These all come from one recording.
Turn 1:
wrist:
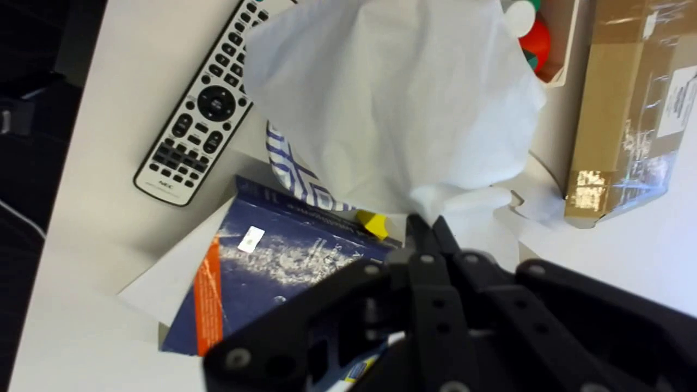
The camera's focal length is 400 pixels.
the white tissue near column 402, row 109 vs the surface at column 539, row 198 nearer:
The white tissue near column 402, row 109
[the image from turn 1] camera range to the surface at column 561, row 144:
485 millimetres
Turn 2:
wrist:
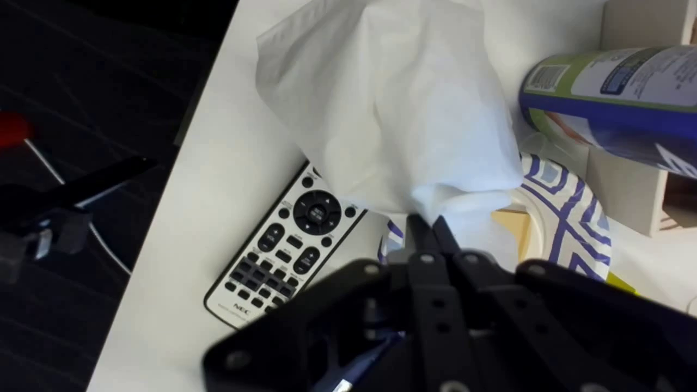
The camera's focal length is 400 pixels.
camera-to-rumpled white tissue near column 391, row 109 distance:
153 millimetres
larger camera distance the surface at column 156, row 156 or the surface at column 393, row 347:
The surface at column 156, row 156
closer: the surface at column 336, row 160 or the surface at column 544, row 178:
The surface at column 336, row 160
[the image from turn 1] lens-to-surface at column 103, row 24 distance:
301 millimetres
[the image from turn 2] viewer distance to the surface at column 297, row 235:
253 millimetres
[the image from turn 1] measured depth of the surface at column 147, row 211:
371 millimetres
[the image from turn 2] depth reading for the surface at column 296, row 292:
265 millimetres
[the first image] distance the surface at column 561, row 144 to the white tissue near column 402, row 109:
409 millimetres
